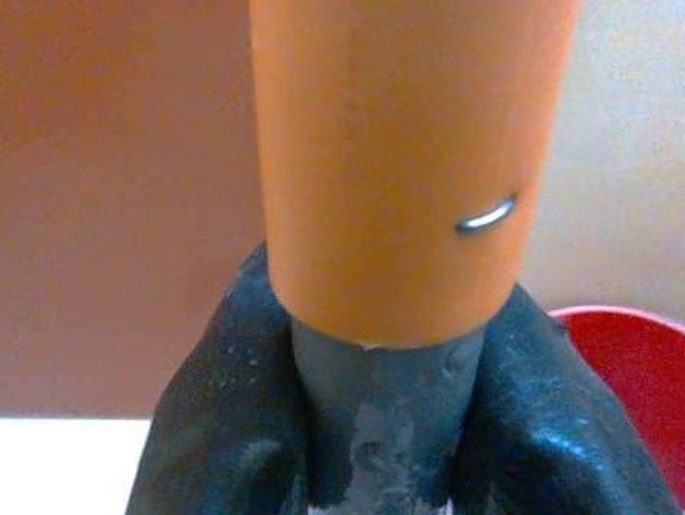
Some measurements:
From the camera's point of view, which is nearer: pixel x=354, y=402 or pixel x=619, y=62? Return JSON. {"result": "pixel x=354, y=402"}
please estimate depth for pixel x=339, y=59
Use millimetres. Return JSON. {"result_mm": 52}
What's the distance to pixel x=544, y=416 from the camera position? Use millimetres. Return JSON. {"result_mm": 62}
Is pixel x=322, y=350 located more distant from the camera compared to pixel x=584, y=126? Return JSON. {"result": false}
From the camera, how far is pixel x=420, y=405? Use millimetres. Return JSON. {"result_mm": 63}
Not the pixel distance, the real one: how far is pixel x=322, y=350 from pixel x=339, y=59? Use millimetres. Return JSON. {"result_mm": 27}
